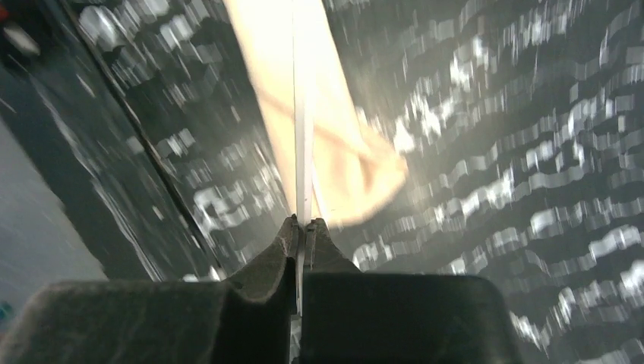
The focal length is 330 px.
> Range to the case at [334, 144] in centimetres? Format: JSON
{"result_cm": 30.1}
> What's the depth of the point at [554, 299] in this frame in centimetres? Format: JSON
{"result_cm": 36.7}
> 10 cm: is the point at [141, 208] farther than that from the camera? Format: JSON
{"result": true}
